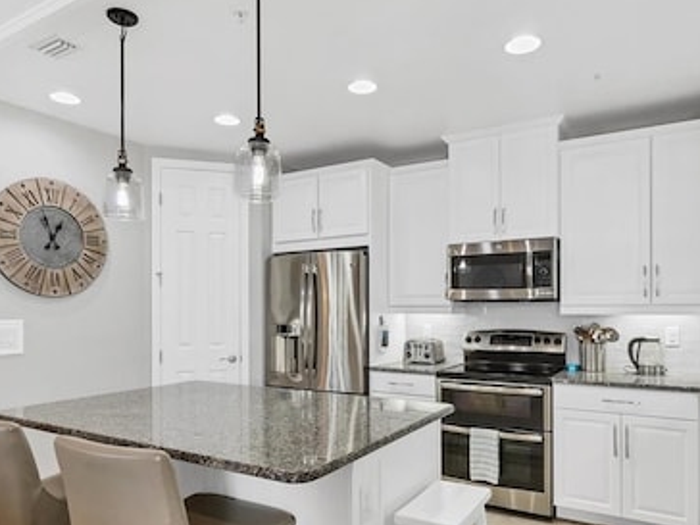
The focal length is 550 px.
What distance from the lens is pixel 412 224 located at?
4.20 metres

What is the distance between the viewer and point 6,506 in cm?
173

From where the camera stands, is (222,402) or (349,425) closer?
(349,425)

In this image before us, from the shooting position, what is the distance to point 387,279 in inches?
167

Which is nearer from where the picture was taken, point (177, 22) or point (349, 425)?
point (349, 425)

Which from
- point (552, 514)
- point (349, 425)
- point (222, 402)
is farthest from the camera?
point (552, 514)

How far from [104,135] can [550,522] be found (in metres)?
3.94

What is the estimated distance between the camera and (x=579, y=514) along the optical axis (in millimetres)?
3252

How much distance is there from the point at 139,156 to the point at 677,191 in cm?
367

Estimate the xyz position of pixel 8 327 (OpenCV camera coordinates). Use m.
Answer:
(-2.09, 0.41, 3.32)

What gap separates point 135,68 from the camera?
291cm

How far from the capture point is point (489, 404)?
3468 mm

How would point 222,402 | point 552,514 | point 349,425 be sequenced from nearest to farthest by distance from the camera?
point 349,425 → point 222,402 → point 552,514

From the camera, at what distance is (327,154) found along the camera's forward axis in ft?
14.8

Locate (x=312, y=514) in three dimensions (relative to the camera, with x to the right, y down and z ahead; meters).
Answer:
(-0.12, 0.81, 1.68)

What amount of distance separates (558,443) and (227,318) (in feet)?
8.39

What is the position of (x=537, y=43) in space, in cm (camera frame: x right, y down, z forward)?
(87, -101, 264)

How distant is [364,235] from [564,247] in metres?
1.39

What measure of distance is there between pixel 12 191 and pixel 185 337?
4.96 feet

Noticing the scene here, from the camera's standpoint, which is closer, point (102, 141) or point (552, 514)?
point (552, 514)

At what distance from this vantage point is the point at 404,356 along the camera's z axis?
416cm

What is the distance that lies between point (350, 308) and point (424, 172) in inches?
45.9

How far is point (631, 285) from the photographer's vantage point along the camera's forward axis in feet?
11.1
